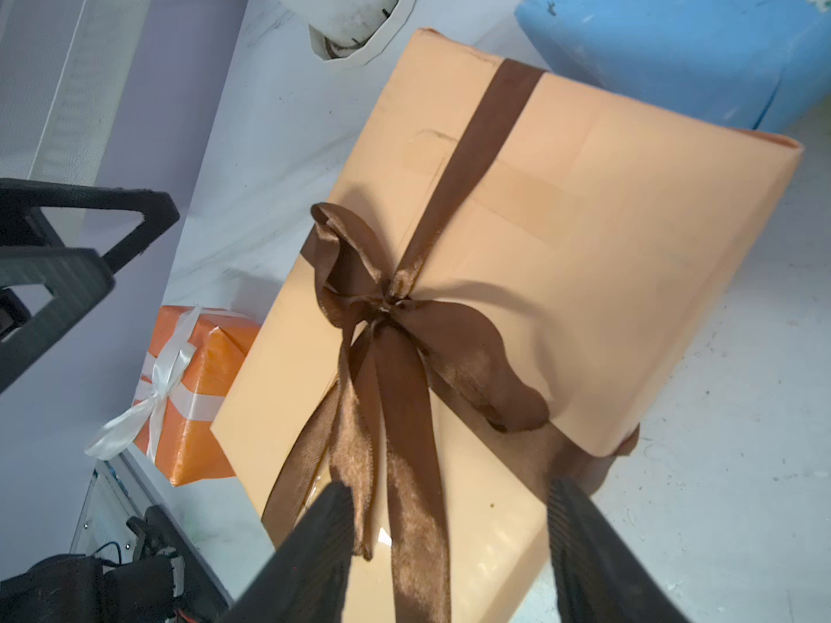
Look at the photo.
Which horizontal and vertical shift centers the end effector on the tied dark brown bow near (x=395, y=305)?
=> left: 2.1cm, then up: 0.8cm
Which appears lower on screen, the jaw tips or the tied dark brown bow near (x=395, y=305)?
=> the jaw tips
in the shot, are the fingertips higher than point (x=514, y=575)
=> yes
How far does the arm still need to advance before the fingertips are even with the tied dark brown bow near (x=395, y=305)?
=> around 7.4cm
